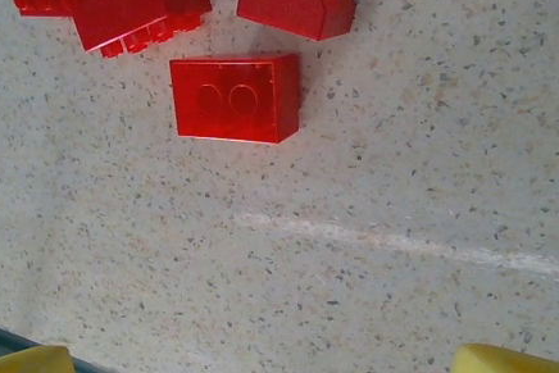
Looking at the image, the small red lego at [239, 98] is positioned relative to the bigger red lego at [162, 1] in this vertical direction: down.
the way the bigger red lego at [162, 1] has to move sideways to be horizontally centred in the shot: right.
